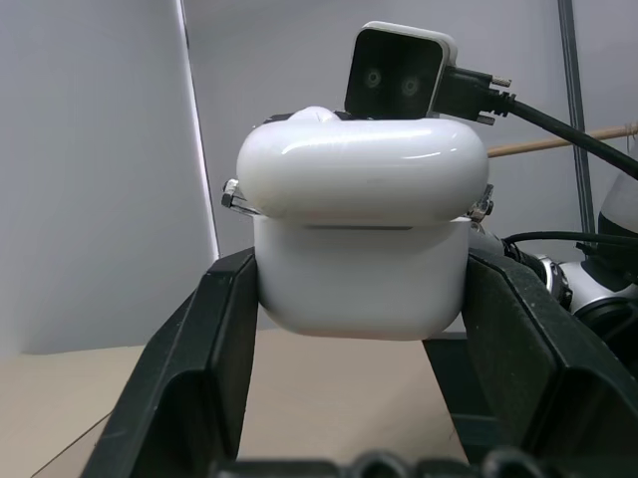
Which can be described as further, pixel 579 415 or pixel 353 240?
pixel 353 240

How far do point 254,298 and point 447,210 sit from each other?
4.8 cm

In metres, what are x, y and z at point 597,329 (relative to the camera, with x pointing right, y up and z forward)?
(0.189, -0.061, 0.265)

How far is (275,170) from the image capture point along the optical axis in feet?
0.238

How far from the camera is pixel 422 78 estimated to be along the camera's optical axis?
0.554 feet

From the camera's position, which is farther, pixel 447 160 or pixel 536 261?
pixel 536 261

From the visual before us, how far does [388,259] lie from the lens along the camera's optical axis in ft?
0.280

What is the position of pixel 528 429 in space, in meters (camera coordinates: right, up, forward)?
(0.035, -0.032, 0.065)

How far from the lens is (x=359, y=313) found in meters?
0.089

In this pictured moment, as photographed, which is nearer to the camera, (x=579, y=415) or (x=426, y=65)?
(x=579, y=415)

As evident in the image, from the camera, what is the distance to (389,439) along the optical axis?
325 millimetres

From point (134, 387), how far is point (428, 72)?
0.527ft

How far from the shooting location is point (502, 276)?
0.076 meters

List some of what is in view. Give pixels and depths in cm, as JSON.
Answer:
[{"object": "case", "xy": [361, 235], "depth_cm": 8.5}]

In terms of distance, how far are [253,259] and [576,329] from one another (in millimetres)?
65

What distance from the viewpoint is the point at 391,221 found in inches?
3.06

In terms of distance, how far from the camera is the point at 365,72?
18.0cm

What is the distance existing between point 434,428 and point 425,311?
296 millimetres
